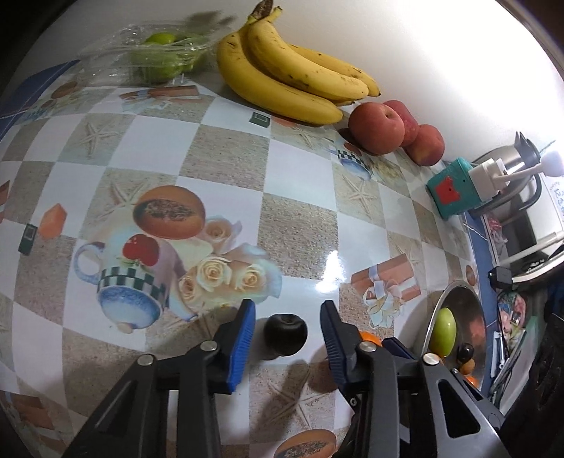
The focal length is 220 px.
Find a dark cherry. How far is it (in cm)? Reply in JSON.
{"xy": [284, 331], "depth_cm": 11.7}
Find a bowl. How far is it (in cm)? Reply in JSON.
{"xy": [459, 298], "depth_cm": 21.3}
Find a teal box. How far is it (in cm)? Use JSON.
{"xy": [451, 188], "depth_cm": 25.8}
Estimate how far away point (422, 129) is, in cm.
27.6
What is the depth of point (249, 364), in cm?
12.2
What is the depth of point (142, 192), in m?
0.127
